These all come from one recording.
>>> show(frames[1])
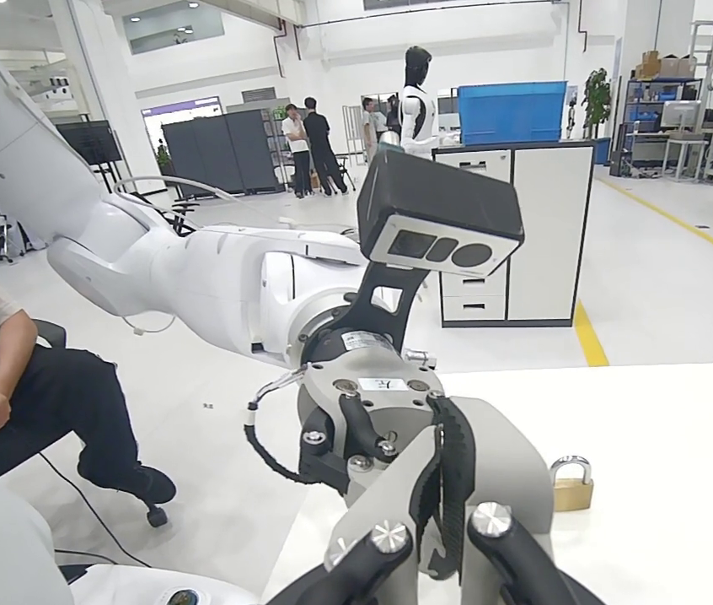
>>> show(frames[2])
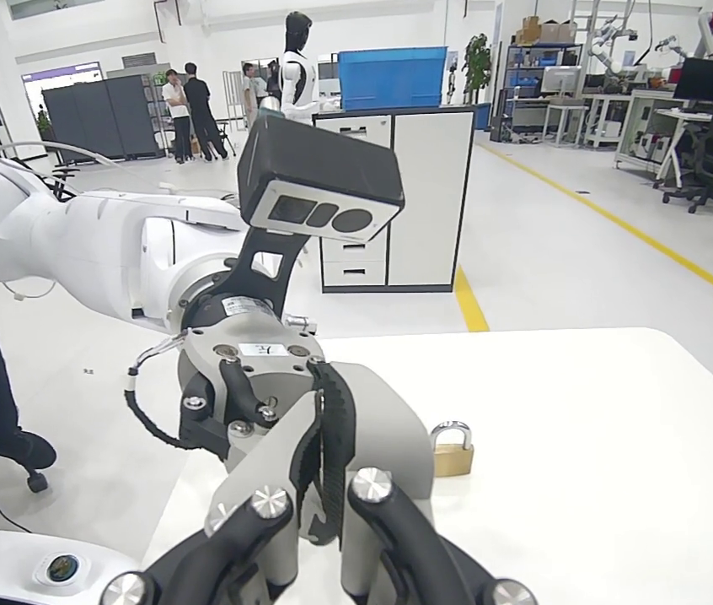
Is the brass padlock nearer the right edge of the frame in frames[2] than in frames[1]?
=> no
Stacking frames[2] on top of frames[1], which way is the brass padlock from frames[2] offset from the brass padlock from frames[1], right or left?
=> left
